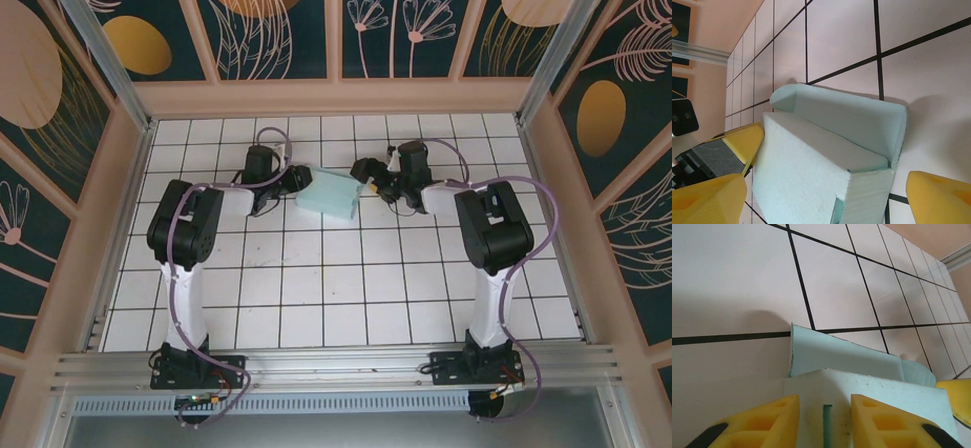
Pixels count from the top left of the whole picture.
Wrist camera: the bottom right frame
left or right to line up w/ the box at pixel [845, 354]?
Right.
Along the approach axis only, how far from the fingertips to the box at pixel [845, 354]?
Approx. 0.073 meters.
